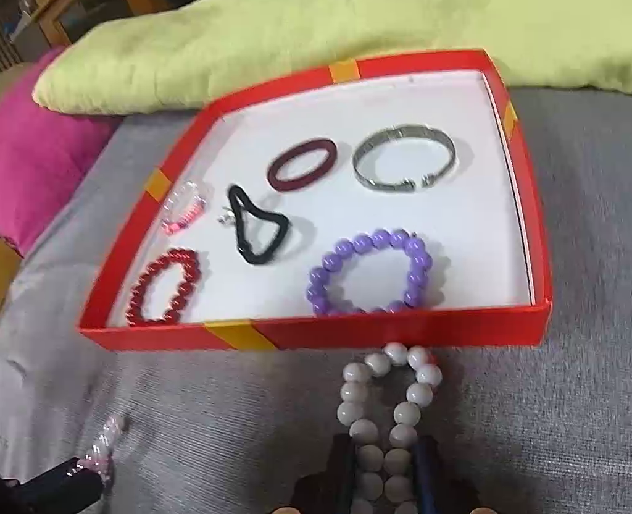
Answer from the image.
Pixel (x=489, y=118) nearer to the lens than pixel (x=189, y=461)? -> no
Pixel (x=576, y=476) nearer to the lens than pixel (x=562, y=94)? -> yes
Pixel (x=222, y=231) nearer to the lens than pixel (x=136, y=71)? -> yes
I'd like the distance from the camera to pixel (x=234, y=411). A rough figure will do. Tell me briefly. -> The estimated depth of pixel (x=234, y=411) from the camera is 16 cm.
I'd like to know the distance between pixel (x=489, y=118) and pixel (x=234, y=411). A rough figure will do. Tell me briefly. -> The actual distance between pixel (x=489, y=118) and pixel (x=234, y=411) is close to 25 cm.
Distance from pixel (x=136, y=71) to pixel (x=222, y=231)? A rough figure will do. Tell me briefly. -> Measured point to point, pixel (x=222, y=231) and pixel (x=136, y=71) are 29 cm apart.
